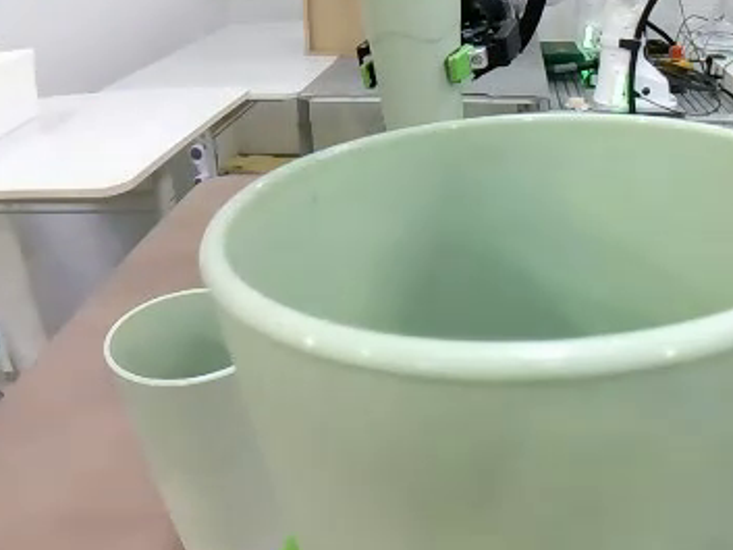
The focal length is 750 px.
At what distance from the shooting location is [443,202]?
0.122 m

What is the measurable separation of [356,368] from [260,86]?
2131 mm

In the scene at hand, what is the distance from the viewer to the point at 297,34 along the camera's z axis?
2.878m

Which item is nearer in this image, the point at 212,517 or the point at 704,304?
the point at 704,304

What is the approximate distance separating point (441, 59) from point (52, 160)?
0.860 metres

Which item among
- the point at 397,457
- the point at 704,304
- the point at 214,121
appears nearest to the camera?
the point at 397,457

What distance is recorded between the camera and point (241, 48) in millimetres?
2675

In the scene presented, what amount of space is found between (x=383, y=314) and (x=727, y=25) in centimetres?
298.4

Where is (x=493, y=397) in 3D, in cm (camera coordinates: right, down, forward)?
(1.0, 1.0, 6.0)

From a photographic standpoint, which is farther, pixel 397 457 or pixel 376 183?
pixel 376 183

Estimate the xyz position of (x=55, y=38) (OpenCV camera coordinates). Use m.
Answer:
(-0.964, -0.700, 2.094)

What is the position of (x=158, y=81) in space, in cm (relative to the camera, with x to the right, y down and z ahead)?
(-66.0, -59.3, 225.6)

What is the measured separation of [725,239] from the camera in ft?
0.340

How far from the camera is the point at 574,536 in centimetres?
6.7

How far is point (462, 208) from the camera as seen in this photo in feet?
0.404

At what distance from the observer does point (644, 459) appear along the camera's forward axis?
62 mm

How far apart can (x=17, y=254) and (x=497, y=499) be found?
210.4 cm

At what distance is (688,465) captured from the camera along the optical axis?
2.50 inches

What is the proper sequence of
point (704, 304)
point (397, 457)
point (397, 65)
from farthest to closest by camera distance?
1. point (397, 65)
2. point (704, 304)
3. point (397, 457)

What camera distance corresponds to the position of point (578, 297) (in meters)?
0.125

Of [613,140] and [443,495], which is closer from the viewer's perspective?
[443,495]

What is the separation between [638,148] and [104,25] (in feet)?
8.569
